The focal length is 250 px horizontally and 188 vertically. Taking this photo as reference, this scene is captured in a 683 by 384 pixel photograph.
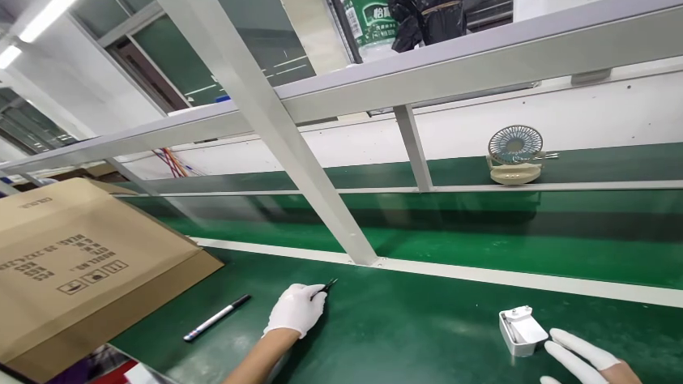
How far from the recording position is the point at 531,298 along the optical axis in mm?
328

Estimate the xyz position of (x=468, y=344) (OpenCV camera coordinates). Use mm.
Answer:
(178, 292, 297)

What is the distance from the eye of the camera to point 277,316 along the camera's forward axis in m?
0.448

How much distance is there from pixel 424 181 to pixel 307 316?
637 mm

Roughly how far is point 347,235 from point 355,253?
0.229 feet

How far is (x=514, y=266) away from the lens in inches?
16.36

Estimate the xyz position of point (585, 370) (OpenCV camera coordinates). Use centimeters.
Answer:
(22.9, 22.6, 16.2)

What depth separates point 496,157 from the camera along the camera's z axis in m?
0.750

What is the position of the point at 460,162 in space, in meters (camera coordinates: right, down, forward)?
(0.522, -0.182, 1.080)

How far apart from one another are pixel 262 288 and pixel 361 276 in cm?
25.9

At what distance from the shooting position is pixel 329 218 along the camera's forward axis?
19.52 inches

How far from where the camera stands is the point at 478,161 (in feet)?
3.317

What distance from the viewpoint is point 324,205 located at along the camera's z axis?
47.9 cm

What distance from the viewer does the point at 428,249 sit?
55.6 cm

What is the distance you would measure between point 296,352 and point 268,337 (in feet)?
0.218

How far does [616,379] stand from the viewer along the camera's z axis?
0.474ft
